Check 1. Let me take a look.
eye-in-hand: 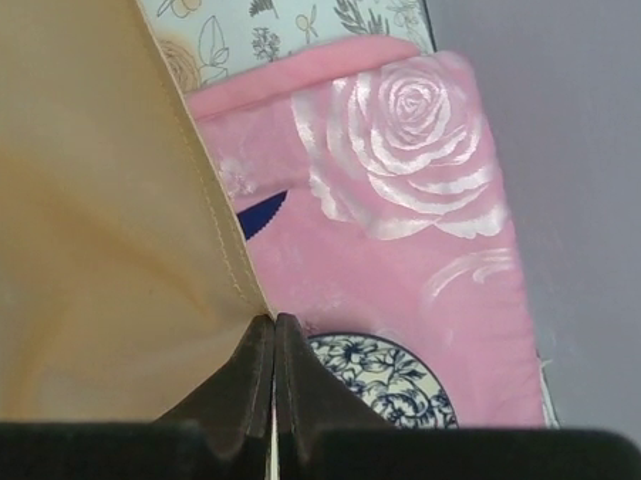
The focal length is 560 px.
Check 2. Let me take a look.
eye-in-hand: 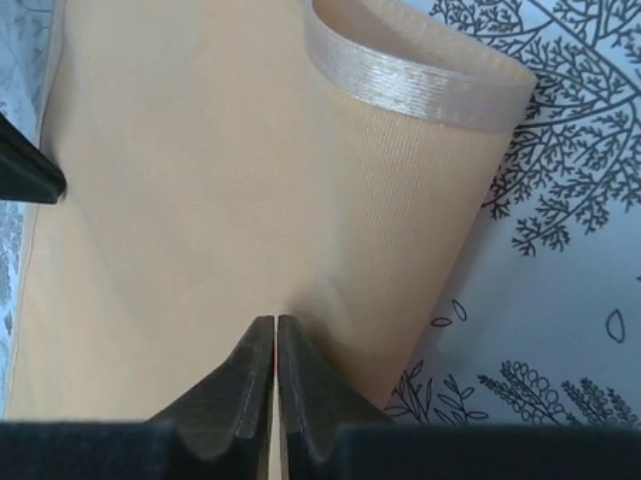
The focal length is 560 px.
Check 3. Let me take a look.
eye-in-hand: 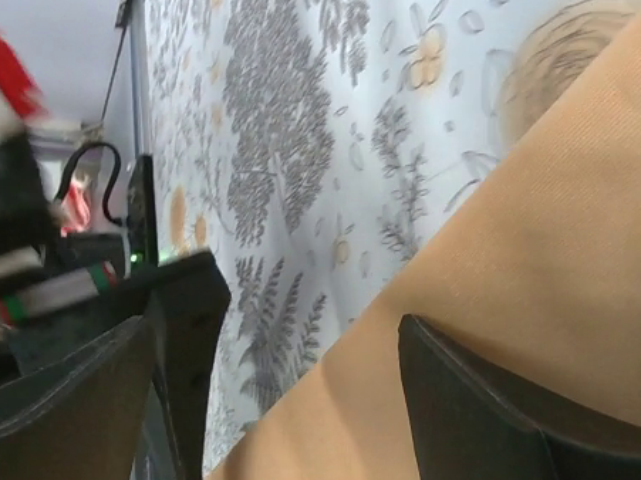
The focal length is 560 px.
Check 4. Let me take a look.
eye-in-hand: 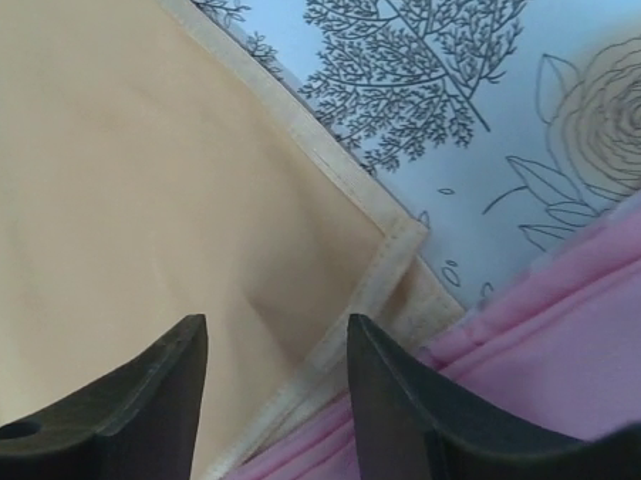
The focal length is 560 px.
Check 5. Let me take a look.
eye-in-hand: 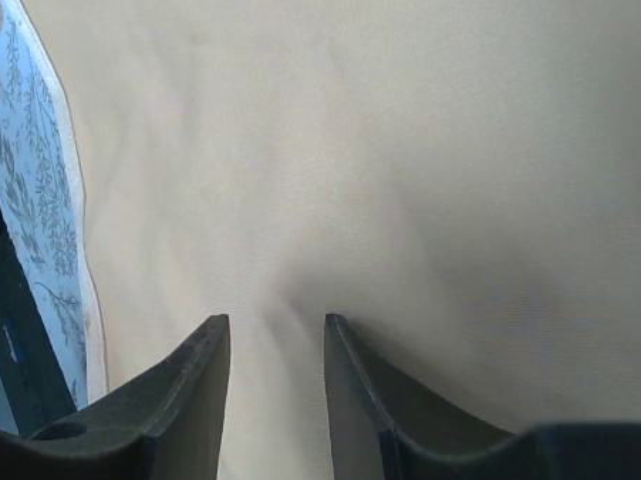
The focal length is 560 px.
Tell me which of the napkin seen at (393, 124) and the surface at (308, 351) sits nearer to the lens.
The napkin seen at (393, 124) is closest.

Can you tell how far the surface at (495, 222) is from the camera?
Somewhere near 4.6 inches.

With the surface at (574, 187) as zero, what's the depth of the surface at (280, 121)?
About 1.9 inches.

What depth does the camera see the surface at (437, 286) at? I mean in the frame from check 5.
Roughly 5.1 inches from the viewpoint.

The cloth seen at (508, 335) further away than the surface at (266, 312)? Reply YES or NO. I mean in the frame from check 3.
NO

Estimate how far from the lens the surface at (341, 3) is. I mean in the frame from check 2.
The depth is 5.0 inches.

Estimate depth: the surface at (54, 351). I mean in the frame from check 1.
Estimated at 8.8 inches.

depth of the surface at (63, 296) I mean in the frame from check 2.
About 11.3 inches from the camera.

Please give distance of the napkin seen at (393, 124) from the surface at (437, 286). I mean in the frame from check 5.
They're about 1.5 inches apart.

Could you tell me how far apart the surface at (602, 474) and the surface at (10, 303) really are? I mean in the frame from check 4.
I'd say 8.7 inches.

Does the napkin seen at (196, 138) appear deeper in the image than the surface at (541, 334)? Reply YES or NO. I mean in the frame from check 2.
YES

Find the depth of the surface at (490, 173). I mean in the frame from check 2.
About 4.2 inches from the camera.

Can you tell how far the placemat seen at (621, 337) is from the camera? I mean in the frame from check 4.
Approximately 5.1 inches.

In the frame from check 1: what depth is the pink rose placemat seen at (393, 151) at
Roughly 13.1 inches.

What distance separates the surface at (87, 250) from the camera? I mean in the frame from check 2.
It's 10.1 inches away.

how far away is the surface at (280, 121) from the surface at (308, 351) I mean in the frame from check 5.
Best guess: 2.6 inches.

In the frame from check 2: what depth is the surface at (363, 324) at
Approximately 4.9 inches.

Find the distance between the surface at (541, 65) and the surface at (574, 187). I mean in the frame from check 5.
approx 0.9 inches

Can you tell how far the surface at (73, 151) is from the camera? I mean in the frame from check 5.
Roughly 10.0 inches from the viewpoint.

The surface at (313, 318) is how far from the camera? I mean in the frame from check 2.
It's 5.5 inches away.

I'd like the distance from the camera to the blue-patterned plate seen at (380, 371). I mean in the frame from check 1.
I'd estimate 13.4 inches.

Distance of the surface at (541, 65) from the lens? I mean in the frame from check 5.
It's roughly 4.3 inches from the lens.

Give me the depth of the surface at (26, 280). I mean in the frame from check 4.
Roughly 8.1 inches.

